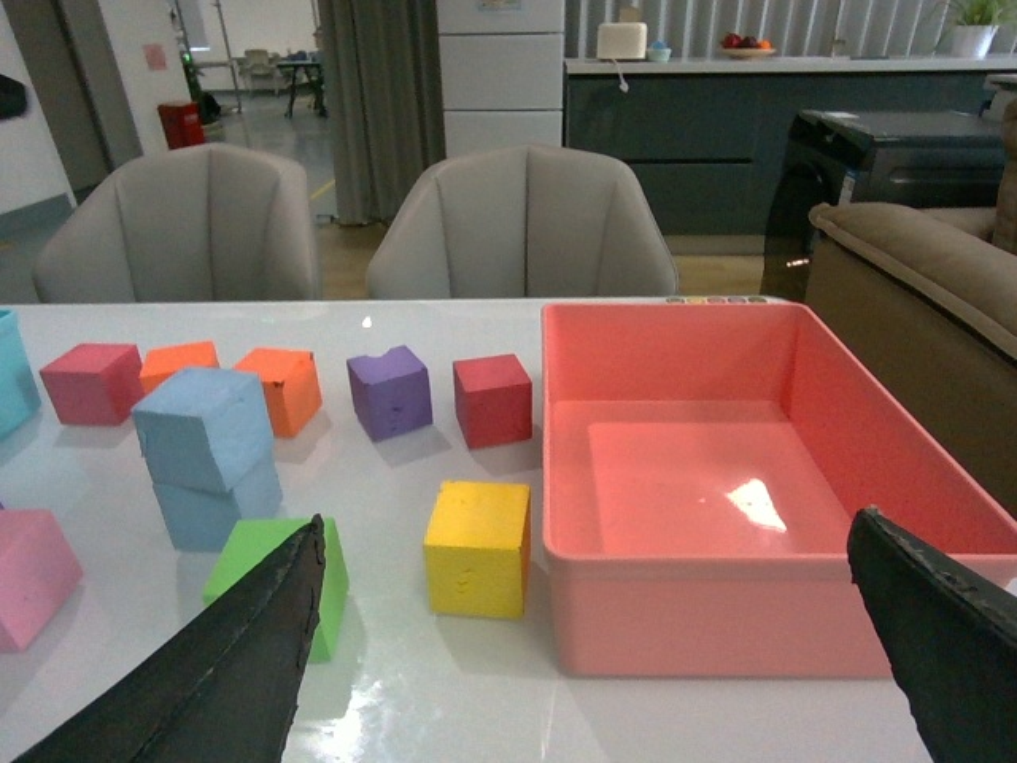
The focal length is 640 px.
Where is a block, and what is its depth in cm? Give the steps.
Location: (479, 531)
Opposite edges: (474, 616), (480, 483)
Apparent span = √((480 - 474)² + (616 - 483)²) = 133 px
Actual span ≈ 8.5 cm
Depth = focal length × actual span / apparent span = 640 × 8.5 / 133 = 40.9 cm
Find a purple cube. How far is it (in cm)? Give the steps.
Location: (390, 385)
Opposite edges: (382, 357), (402, 432)
Apparent span = √((402 - 382)² + (432 - 357)²) = 78 px
Actual span ≈ 7.2 cm
Depth = focal length × actual span / apparent span = 640 × 7.2 / 78 = 59.1 cm
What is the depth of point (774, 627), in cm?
33.4
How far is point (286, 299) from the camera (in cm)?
103.5
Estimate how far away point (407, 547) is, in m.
0.467
